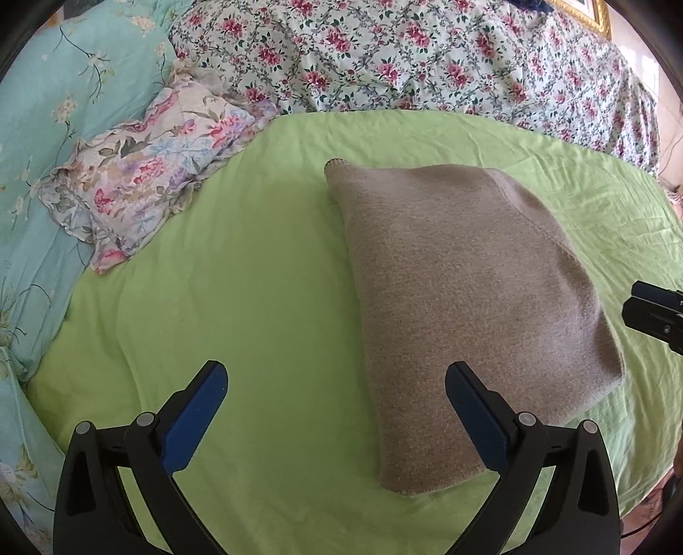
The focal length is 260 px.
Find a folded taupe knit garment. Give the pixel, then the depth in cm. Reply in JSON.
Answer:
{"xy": [465, 299], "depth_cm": 16.1}

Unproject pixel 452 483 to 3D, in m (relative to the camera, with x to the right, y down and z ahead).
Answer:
(0.072, 0.122, 0.117)

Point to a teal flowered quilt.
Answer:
(51,127)

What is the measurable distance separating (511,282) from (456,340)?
69mm

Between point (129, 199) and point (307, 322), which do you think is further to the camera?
point (129, 199)

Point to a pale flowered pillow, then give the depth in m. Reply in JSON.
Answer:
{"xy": [144, 179], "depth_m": 0.303}

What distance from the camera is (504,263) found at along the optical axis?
0.575ft

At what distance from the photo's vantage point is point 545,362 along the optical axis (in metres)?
0.141

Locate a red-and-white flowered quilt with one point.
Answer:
(406, 55)

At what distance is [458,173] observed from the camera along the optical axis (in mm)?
246

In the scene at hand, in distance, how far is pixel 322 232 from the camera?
28.5 cm

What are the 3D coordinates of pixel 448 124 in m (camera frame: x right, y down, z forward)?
(0.213, -0.307, 0.399)

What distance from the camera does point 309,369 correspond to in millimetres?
195

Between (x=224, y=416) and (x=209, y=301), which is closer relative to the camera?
(x=224, y=416)

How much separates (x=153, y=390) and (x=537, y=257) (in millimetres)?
363

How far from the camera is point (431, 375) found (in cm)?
14.5

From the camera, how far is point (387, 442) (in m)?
0.136

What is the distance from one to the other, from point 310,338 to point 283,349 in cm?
2.4

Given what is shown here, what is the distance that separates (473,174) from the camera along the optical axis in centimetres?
23.8

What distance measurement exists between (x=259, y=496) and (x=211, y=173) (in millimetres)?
452

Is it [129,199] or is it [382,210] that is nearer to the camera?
[382,210]

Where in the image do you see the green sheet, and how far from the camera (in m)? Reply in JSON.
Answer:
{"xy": [239, 299], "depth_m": 0.244}
